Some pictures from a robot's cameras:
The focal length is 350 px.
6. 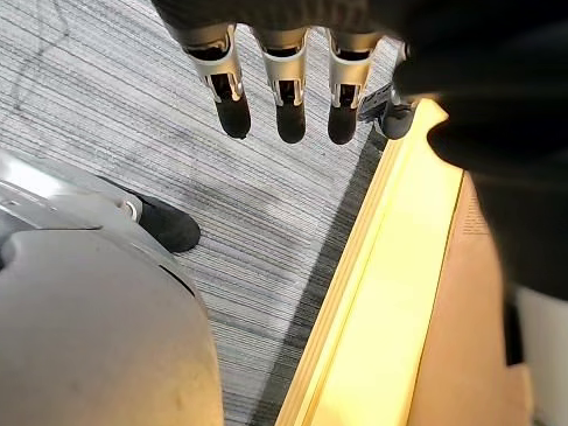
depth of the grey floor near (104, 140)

About 51.7 cm

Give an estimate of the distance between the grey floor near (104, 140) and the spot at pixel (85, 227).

About 39.5 cm

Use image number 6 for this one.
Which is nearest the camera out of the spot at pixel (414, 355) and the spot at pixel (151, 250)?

The spot at pixel (151, 250)

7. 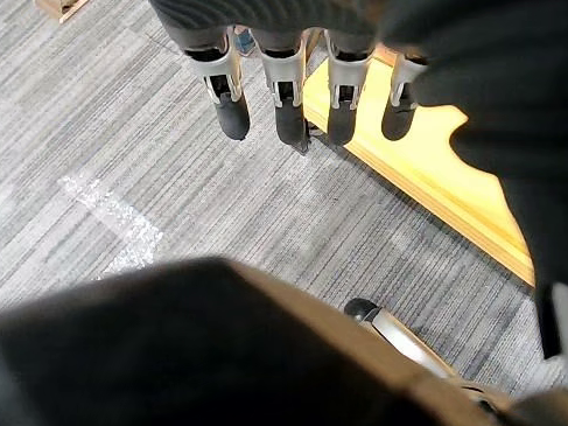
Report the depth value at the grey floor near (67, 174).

About 71.2 cm

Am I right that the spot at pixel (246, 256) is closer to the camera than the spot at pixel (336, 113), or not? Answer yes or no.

No

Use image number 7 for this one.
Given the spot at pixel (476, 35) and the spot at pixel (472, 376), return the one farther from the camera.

The spot at pixel (472, 376)

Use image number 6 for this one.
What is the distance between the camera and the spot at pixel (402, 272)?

About 47.3 cm

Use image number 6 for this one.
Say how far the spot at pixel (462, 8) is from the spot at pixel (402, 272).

About 46.3 cm

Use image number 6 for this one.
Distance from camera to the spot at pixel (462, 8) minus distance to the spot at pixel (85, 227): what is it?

About -12.8 cm

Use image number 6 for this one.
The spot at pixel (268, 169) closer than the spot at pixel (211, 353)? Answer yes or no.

No

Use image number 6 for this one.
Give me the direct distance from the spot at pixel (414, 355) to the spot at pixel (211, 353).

About 43.5 cm

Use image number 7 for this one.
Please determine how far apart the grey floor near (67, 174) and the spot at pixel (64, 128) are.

About 10.2 cm

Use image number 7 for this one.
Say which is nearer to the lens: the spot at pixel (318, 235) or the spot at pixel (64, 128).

The spot at pixel (318, 235)

